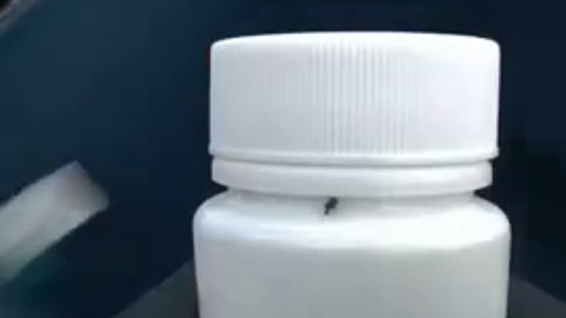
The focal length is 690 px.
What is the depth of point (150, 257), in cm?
36.5
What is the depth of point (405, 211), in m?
0.074
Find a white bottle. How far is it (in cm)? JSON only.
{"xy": [354, 287], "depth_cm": 7.1}
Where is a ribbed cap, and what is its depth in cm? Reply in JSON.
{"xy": [354, 108], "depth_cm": 7.1}
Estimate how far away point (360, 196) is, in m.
0.072
